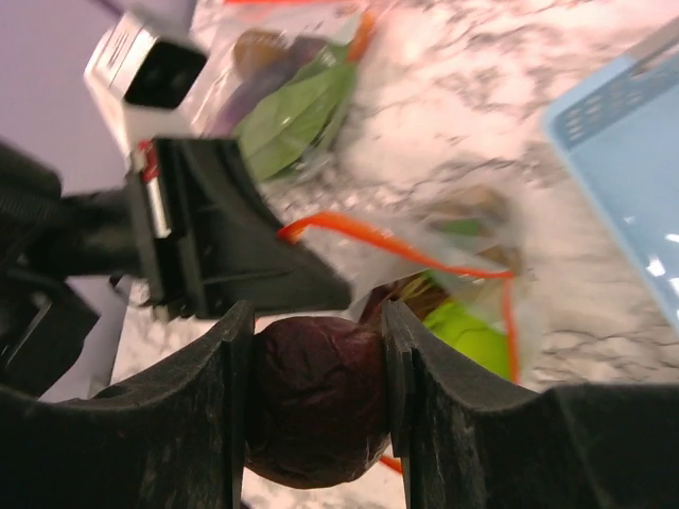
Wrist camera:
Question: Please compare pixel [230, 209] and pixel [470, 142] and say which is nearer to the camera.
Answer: pixel [230, 209]

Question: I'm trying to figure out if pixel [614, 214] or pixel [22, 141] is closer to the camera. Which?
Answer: pixel [614, 214]

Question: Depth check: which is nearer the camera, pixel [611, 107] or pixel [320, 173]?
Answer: pixel [611, 107]

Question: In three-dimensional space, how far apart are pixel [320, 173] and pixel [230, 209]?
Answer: 27.7 cm

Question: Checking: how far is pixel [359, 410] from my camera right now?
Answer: 11.4 cm

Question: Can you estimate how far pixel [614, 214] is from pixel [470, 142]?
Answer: 13.9 cm

